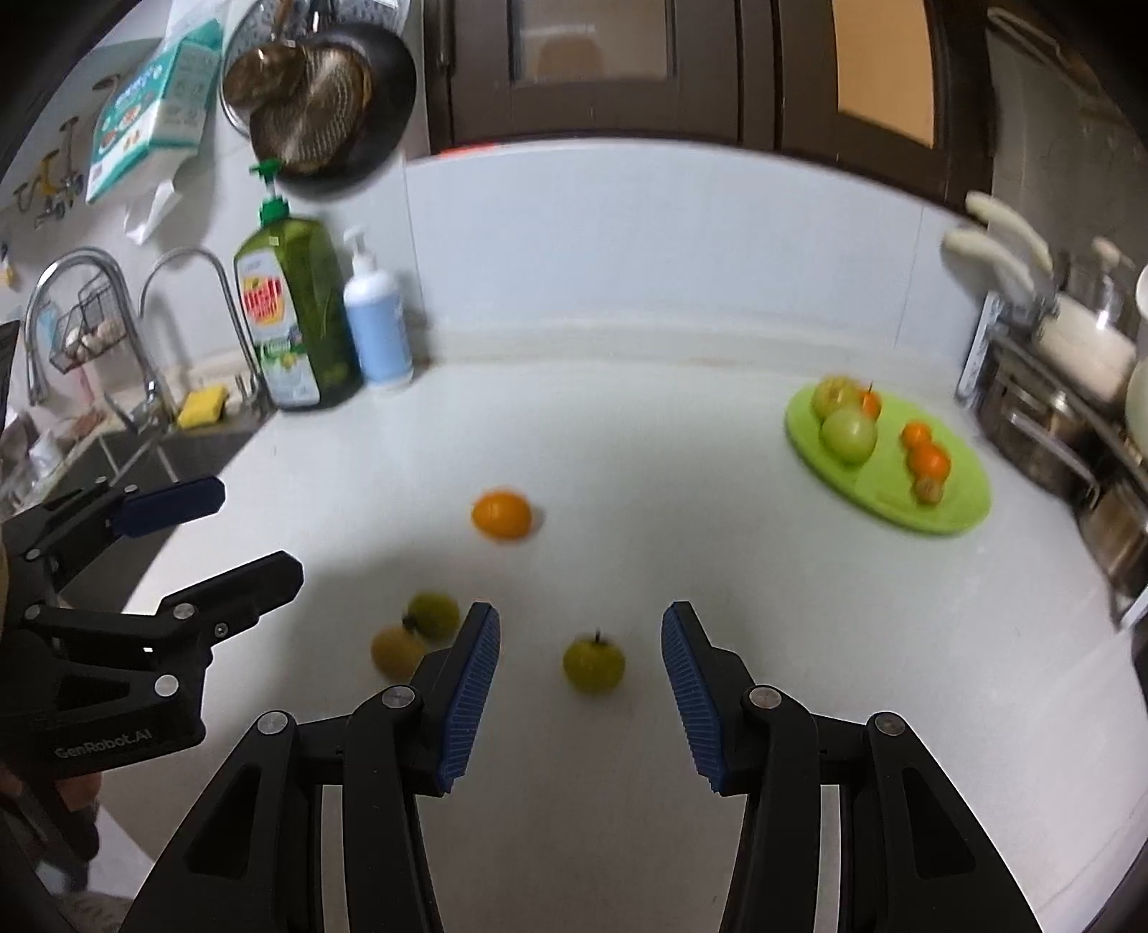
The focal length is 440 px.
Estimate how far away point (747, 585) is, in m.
0.25
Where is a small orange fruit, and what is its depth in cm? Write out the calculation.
Location: (504, 516)
Edges: (471, 514), (532, 514)
Apparent size = 532 - 471 = 61 px
Real size: about 3.8 cm
Depth = focal length * real size / apparent size = 440 * 3.8 / 61 = 27.4 cm
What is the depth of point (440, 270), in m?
0.44
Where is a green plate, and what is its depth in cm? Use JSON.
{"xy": [879, 484], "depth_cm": 31.2}
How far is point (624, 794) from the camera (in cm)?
16.5
